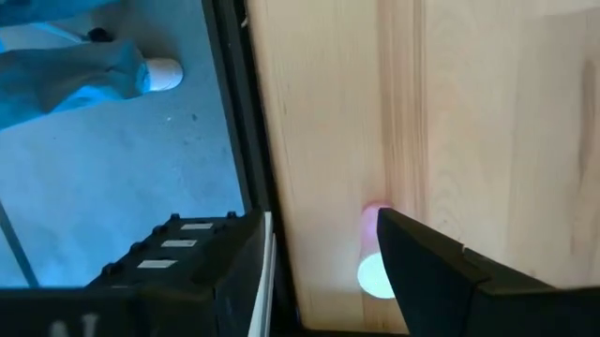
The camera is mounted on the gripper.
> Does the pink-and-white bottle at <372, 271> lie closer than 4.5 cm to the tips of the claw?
no
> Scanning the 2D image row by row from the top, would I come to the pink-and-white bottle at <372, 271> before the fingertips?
no
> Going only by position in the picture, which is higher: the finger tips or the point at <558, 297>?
the finger tips
